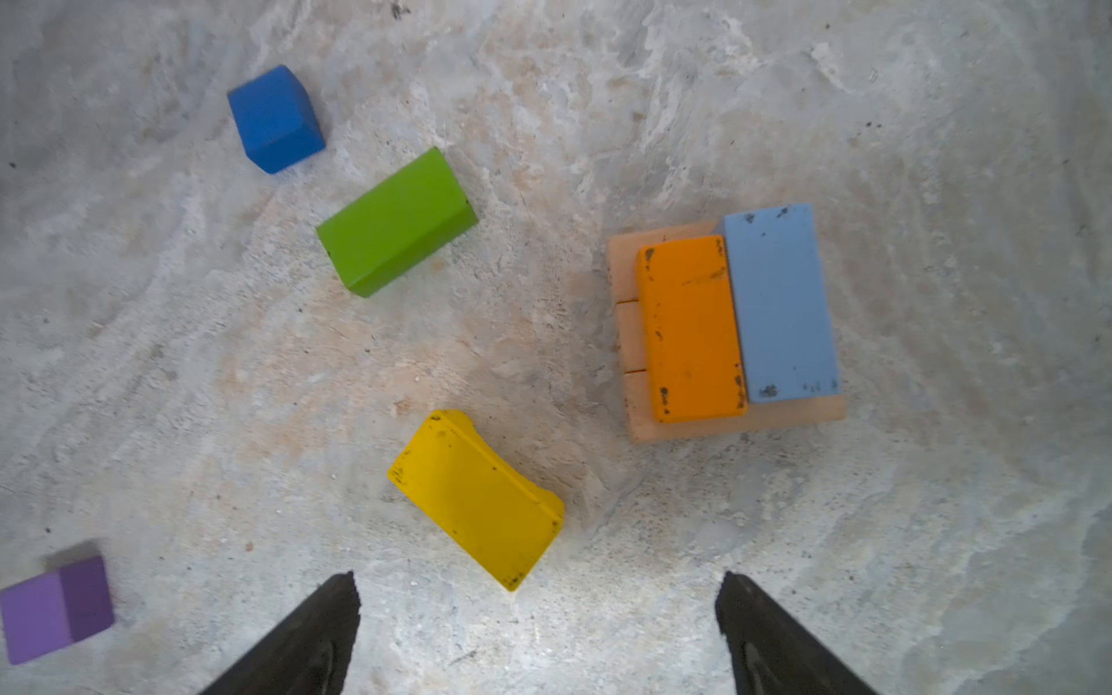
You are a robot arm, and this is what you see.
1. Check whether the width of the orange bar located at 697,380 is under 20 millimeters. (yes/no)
No
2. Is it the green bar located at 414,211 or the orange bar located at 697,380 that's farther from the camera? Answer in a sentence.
Depth comparison of the green bar located at 414,211 and the orange bar located at 697,380: the farther is the green bar.
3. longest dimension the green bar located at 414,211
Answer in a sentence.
Tip to tip, the green bar located at 414,211 measures about 60 millimeters.
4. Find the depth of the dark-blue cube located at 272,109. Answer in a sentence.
Seen from the camera, the dark-blue cube located at 272,109 lies at a depth of 169 millimeters.
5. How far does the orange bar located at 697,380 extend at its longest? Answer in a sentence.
The actual length of the orange bar located at 697,380 is close to 58 millimeters.
